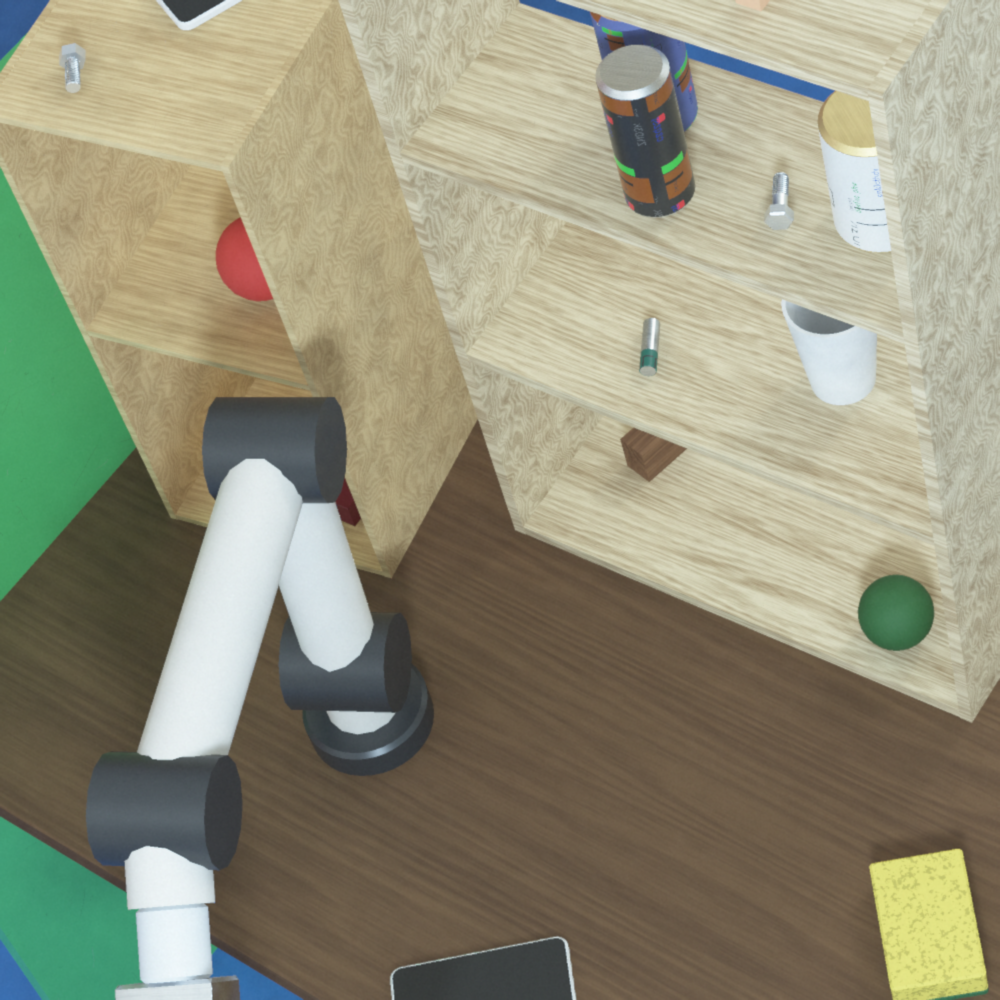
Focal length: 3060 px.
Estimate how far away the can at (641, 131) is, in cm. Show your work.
Physical size: about 5.2 cm
Endpoints: (610, 139), (681, 123)
Size in the image = sqrt((681 - 610)^2 + (139 - 123)^2) = 73 px
Depth = focal length * physical size / size in the image = 3060 * 5.2 / 73 = 218.0 cm
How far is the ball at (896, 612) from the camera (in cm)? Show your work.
Physical size: about 6.3 cm
Endpoints: (896, 574), (896, 650)
Size in the image = 650 - 574 = 76 px
Depth = focal length * physical size / size in the image = 3060 * 6.3 / 76 = 253.7 cm
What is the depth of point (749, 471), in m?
2.418
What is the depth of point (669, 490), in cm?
272.3
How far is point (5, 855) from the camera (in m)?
2.978
